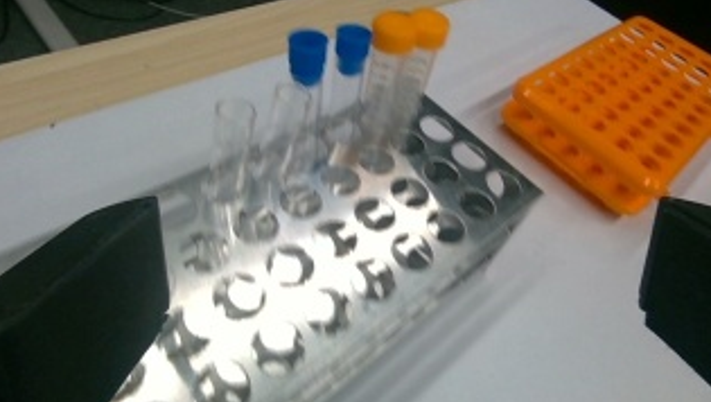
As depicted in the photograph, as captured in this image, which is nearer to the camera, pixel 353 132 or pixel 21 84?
pixel 353 132

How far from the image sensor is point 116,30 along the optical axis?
1.406 metres

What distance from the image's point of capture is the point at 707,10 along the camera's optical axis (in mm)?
684

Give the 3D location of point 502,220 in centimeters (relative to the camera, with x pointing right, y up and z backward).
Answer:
(7.0, -0.9, -23.3)

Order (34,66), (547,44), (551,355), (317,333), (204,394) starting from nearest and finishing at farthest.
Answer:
(204,394) < (317,333) < (551,355) < (34,66) < (547,44)

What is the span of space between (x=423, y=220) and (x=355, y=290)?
0.049m

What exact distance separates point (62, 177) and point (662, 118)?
41.7 centimetres

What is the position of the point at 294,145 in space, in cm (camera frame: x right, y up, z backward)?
(-2.9, 2.6, -23.2)

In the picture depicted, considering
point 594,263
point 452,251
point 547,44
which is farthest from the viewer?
point 547,44

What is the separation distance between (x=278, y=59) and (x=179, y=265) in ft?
0.816

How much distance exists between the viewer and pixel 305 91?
0.669ft

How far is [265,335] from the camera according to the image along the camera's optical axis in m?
0.173

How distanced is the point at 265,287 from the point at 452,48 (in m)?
0.349

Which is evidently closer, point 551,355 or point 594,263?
point 551,355

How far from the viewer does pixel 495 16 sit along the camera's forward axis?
0.514m

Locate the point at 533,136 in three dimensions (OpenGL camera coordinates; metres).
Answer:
(0.135, 0.049, -0.368)

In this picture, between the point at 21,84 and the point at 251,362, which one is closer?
the point at 251,362

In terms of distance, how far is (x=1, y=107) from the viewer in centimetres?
32.7

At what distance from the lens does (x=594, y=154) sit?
1.098ft

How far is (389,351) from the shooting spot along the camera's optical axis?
258mm

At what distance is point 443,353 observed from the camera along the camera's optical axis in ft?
0.869

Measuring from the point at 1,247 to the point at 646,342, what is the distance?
1.197 ft

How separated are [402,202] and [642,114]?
25.3cm
